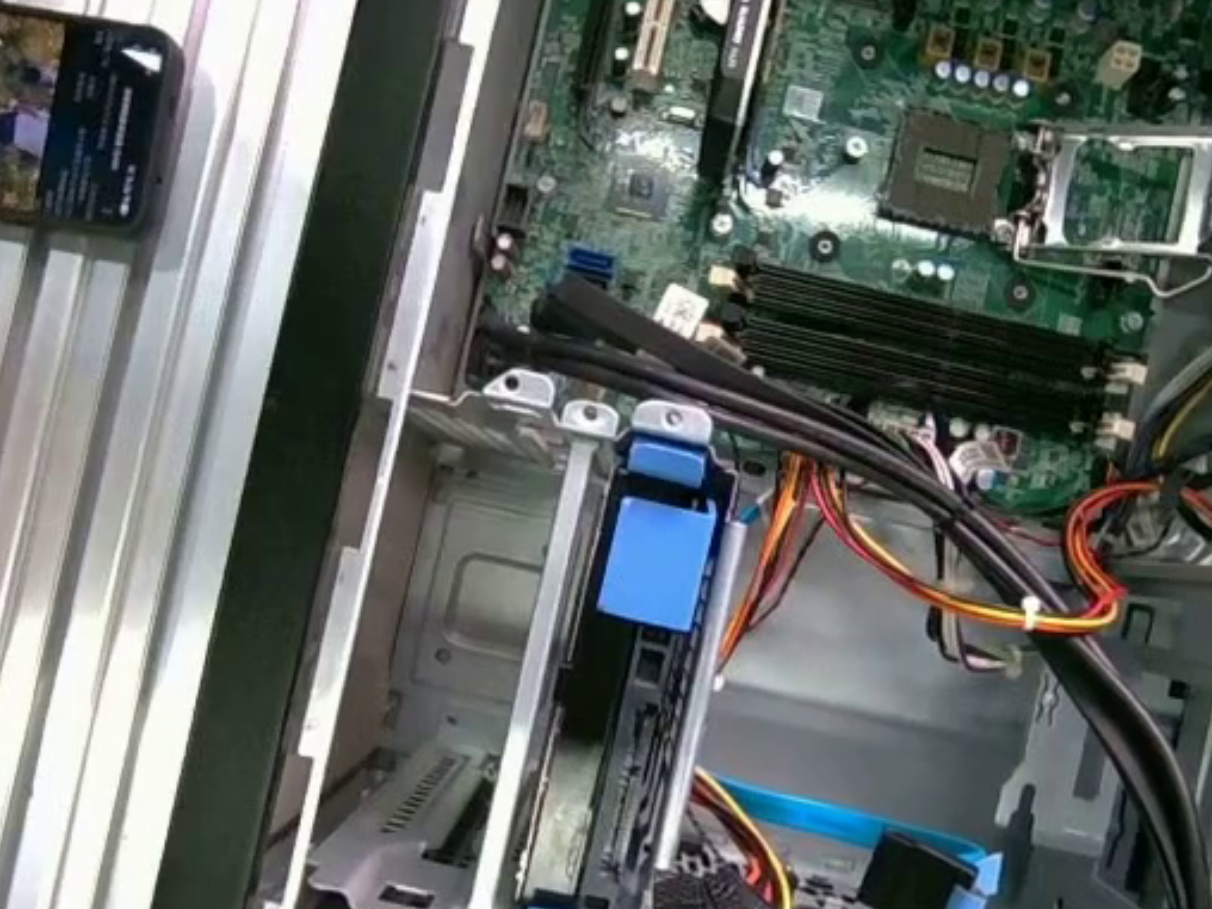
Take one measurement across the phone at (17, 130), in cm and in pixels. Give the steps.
Real size ≈ 7.9 cm
Edges: (5, 221), (35, 11)
Size in pixels = √((35 - 5)² + (221 - 11)²) = 212 px
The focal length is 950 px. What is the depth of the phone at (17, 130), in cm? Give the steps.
Depth = focal length × real size / size in pixels = 950 × 7.9 / 212 = 35.4 cm
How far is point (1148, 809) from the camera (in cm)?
24.1
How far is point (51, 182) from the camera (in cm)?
34.8
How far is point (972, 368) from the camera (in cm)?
34.3
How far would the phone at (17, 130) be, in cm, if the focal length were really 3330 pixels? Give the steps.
Depth = focal length × real size / size in pixels = 3330 × 7.9 / 212 = 124.1 cm
